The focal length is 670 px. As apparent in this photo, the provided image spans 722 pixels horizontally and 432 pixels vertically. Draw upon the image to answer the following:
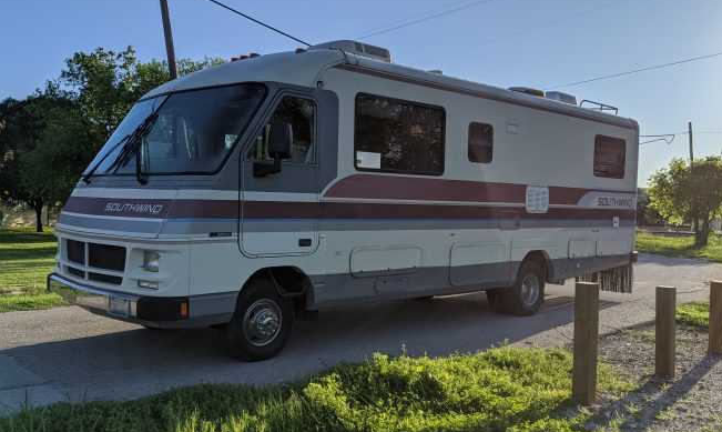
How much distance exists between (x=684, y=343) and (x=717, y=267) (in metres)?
13.9

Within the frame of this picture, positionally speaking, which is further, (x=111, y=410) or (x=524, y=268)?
(x=524, y=268)

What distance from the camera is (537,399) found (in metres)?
4.99

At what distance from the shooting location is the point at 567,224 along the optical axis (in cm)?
1022

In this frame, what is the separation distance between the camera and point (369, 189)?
24.0 feet

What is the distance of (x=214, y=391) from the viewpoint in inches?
189

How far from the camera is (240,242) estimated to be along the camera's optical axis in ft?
20.3

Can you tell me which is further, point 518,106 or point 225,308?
point 518,106

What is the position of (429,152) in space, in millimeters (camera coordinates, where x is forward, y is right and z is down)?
(8007, 822, -758)

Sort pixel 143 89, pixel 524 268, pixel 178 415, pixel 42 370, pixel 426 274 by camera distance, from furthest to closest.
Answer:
pixel 143 89, pixel 524 268, pixel 426 274, pixel 42 370, pixel 178 415

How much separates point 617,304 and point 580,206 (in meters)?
1.82

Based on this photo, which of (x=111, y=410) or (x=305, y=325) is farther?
(x=305, y=325)

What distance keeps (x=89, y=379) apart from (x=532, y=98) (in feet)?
22.6

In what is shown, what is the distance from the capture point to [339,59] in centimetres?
704

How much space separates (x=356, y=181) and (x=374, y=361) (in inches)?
93.0

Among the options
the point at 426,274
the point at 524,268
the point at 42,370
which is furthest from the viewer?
the point at 524,268

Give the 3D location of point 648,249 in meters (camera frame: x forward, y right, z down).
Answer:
(27.03, 11.53, 1.33)

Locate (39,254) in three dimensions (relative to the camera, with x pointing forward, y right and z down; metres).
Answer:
(21.10, -10.23, 1.23)

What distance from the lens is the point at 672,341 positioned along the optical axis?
6099mm

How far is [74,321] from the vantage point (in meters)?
8.22

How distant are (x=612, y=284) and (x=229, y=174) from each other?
7.98m

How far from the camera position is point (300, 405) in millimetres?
4357

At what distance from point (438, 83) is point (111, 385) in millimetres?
4965
